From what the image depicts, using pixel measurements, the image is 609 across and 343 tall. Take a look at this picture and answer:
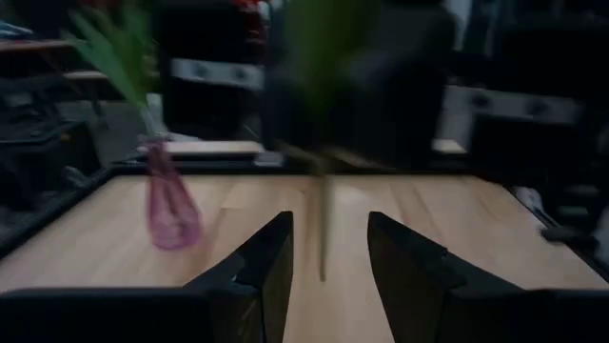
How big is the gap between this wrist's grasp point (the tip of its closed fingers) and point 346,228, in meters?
0.339

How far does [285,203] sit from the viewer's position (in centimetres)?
50.4

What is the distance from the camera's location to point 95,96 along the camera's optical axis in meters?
3.372

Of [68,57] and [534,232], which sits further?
[68,57]

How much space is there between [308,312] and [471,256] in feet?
0.711

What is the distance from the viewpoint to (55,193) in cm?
201.9

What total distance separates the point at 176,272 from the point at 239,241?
0.087 metres

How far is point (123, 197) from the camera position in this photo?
1.754ft

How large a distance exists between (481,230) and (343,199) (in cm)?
20.3

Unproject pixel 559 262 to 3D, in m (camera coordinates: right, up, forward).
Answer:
(0.305, -0.106, 0.366)

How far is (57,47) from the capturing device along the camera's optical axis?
305.9 centimetres

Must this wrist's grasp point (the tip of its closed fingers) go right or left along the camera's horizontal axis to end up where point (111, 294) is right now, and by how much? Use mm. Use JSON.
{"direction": "left", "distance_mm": 32}

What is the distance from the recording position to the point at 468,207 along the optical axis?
1.578ft

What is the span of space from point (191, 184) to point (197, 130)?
44.6 cm

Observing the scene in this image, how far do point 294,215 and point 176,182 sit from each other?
0.575ft

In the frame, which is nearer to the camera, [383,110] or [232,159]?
[383,110]

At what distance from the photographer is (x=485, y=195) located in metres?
0.509

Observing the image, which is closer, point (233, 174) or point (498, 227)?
point (498, 227)

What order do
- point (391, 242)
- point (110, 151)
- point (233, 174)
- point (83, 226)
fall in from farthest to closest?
1. point (110, 151)
2. point (233, 174)
3. point (83, 226)
4. point (391, 242)

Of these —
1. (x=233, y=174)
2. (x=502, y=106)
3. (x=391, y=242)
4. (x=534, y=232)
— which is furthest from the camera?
(x=233, y=174)

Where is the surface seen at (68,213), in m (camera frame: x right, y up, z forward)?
(-0.384, -0.064, 0.491)

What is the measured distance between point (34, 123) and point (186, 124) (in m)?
2.742

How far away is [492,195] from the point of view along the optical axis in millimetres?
509

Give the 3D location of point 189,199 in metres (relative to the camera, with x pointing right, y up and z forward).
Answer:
(-0.156, -0.034, 0.410)

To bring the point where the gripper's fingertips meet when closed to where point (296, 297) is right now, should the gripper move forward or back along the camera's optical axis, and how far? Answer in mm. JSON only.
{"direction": "forward", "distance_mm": 221}

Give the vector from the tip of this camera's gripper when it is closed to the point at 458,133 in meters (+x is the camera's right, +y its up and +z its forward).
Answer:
(0.055, 0.036, 0.022)

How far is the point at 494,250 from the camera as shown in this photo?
1.274ft
